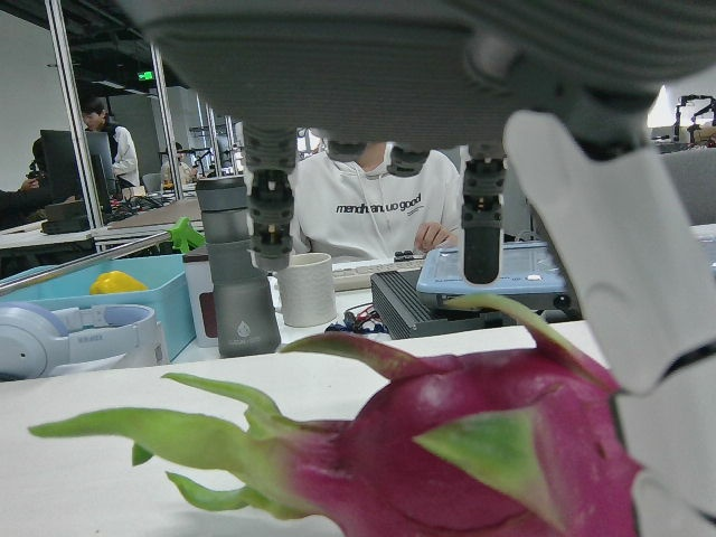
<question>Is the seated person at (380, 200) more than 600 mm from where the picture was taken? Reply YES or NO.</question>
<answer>YES</answer>
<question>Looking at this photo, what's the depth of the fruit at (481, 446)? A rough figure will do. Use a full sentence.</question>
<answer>The image puts the fruit at (481, 446) at a depth of 126 mm.</answer>
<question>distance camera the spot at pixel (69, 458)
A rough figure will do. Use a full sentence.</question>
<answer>The spot at pixel (69, 458) has a depth from the camera of 324 mm.</answer>
